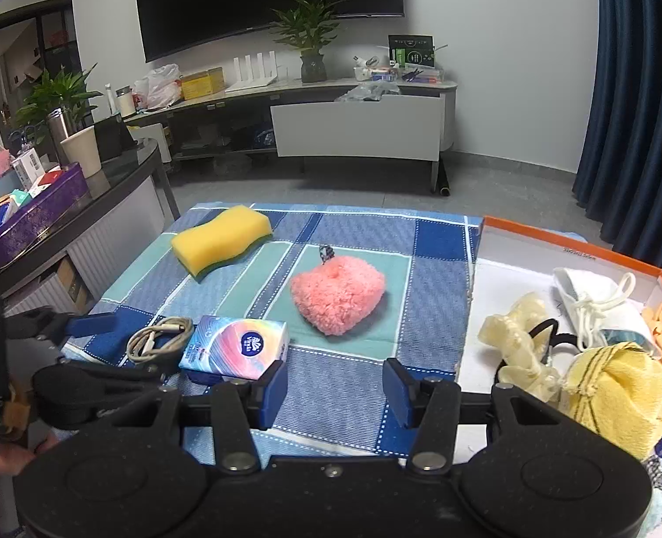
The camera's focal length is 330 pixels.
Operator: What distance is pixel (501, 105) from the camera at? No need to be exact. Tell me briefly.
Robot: The depth is 124 cm.
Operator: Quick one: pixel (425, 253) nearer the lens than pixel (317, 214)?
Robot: Yes
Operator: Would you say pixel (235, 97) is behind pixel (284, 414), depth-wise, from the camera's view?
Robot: Yes
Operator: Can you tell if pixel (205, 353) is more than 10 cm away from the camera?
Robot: Yes
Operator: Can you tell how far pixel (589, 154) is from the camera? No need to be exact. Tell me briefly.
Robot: Maybe 104 cm.
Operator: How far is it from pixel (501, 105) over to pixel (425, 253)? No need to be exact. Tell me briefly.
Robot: approx 137 cm
